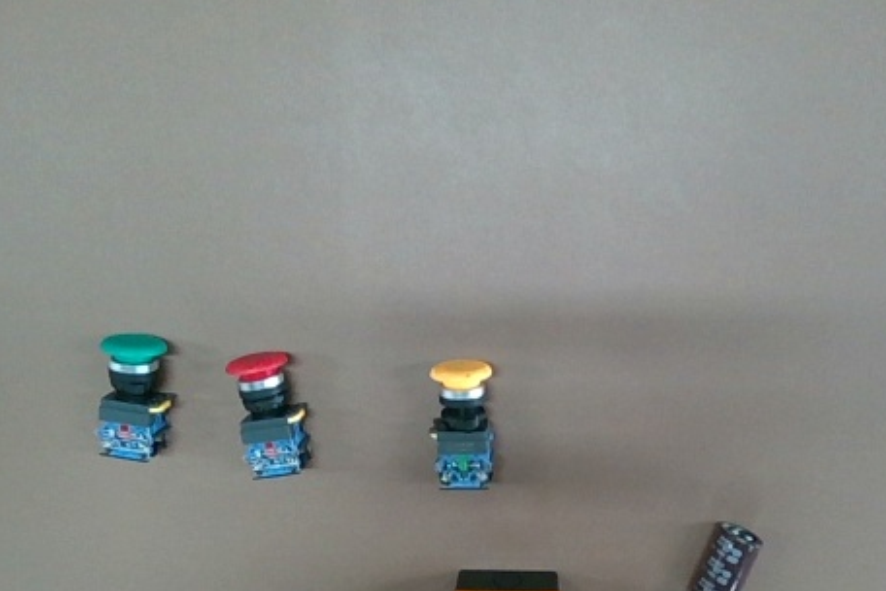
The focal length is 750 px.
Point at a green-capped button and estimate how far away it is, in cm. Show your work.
Pixel: (127, 348)
Edge pixels: (102, 348), (166, 348)
Size in pixels = 166 - 102 = 64 px
True size ≈ 3.8 cm
Distance from the camera = focal length × true size / size in pixels = 750 × 3.8 / 64 = 44.5 cm
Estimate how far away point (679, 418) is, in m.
0.499
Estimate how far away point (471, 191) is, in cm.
46.3
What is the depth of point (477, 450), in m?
0.479
